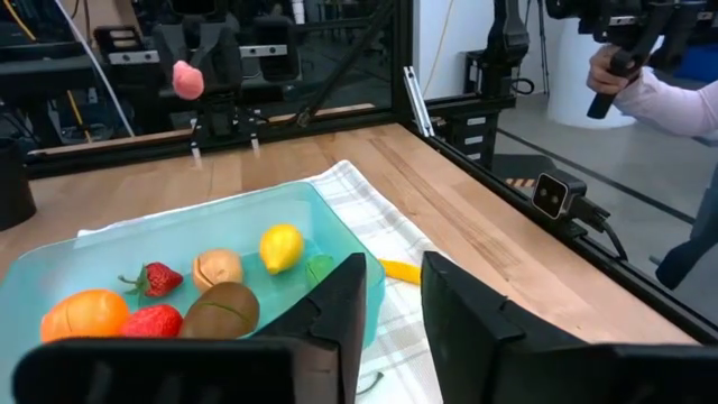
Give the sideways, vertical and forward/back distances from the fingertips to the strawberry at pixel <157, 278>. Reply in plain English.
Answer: The TCP reaches the strawberry at pixel <157, 278> after a tool-frame translation of 7.8 inches left, 4.7 inches down and 7.5 inches forward.
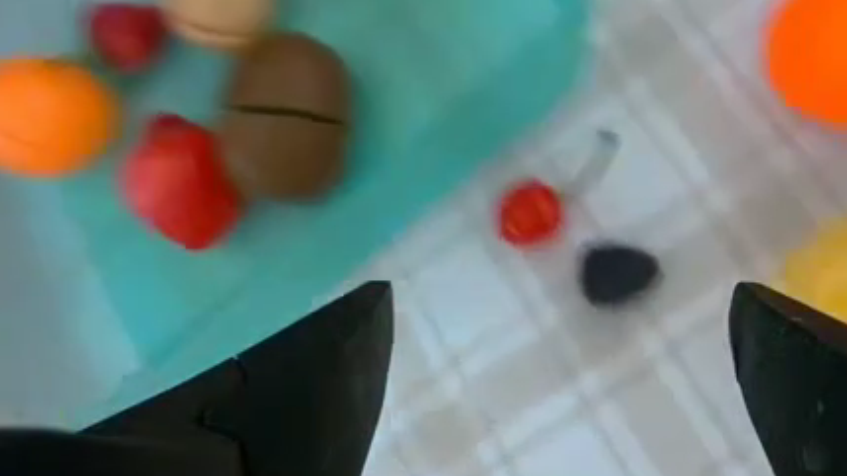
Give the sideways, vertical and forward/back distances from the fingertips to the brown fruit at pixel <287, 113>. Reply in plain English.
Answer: The TCP reaches the brown fruit at pixel <287, 113> after a tool-frame translation of 3.5 inches left, 0.3 inches up and 5.0 inches forward.
